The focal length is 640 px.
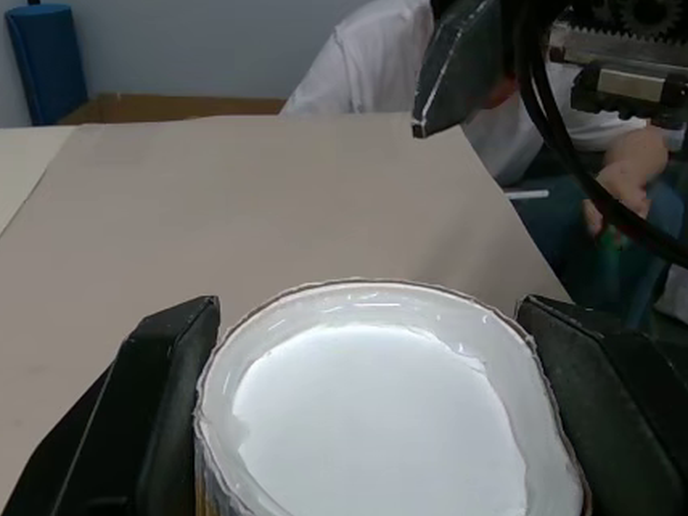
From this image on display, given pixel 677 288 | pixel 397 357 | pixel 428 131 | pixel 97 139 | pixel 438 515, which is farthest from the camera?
pixel 677 288

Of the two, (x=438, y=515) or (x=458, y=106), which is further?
(x=458, y=106)

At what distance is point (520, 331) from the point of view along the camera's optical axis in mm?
95

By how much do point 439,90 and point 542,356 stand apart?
7.7 cm

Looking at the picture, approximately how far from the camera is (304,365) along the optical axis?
9.0 centimetres

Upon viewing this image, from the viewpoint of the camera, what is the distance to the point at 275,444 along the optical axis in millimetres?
78

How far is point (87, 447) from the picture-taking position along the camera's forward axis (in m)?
0.062

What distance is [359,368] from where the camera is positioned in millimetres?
91

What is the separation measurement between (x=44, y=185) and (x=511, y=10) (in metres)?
0.471

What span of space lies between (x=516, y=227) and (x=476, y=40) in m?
0.327

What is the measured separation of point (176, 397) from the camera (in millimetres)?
75

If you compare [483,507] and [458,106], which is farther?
[458,106]

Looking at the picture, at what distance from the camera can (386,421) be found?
0.083 meters

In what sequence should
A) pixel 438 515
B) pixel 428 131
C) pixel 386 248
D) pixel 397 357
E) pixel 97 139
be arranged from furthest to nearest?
1. pixel 97 139
2. pixel 386 248
3. pixel 428 131
4. pixel 397 357
5. pixel 438 515

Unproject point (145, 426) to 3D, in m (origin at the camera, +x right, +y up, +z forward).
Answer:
(-0.021, -0.018, 0.065)

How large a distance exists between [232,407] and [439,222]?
1.352ft

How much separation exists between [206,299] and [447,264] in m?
0.345

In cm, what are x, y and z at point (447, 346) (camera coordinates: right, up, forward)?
(1.5, -1.3, 9.5)

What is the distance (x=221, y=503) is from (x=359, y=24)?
3.093 feet

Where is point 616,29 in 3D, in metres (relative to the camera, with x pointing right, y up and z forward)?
(0.077, 0.065, 0.183)

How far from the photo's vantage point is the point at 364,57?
0.934m

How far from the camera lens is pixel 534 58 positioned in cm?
19.0

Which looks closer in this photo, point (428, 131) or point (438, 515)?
point (438, 515)
